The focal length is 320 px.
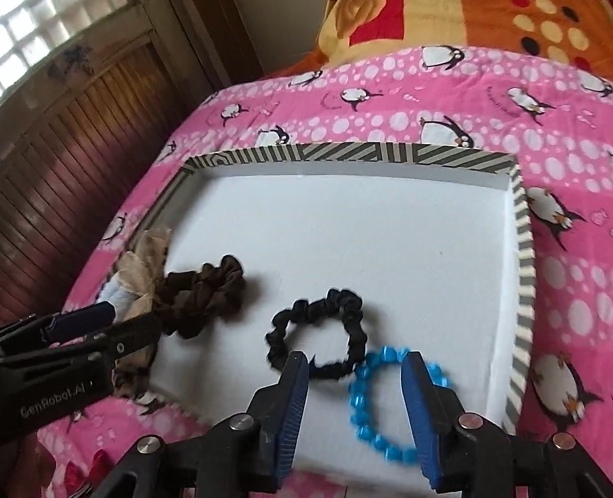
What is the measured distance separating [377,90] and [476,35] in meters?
0.163

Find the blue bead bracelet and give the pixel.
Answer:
[387, 410]

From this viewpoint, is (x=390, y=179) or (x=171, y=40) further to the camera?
(x=171, y=40)

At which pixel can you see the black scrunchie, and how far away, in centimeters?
(317, 330), 19.6 centimeters

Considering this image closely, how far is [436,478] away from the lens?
55 millimetres

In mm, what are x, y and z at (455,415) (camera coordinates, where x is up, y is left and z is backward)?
(-45, -40, -71)

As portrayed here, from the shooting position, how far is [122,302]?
0.737 ft

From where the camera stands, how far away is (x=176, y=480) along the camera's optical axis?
0.201ft

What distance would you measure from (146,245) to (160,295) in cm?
4.7

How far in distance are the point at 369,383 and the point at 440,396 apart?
0.088m

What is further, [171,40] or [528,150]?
[171,40]

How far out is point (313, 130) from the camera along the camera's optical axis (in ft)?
1.085

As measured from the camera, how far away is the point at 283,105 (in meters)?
0.387

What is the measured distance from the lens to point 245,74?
2.296 feet

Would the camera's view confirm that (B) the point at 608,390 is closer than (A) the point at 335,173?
Yes

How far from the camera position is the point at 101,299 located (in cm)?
23.0

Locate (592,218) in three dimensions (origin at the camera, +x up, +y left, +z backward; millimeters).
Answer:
(32, -219, -172)

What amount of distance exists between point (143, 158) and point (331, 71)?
39.8cm

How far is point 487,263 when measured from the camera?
0.184m
